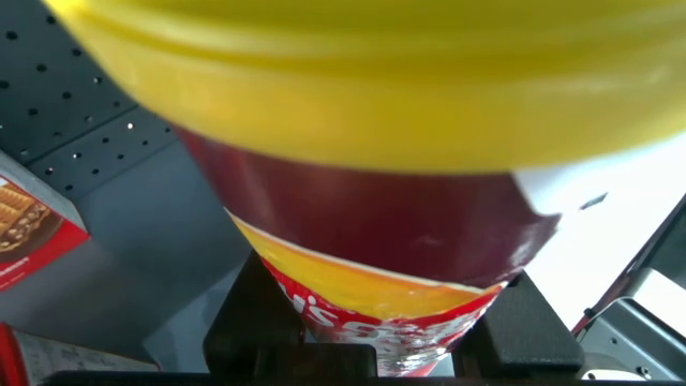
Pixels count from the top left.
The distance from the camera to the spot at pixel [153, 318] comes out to 27 centimetres.
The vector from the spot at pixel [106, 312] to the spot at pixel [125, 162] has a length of 14 centimetres.
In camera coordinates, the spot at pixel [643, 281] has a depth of 37 centimetres.
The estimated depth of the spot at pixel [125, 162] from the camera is 33 centimetres.
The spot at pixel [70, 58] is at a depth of 25 centimetres.
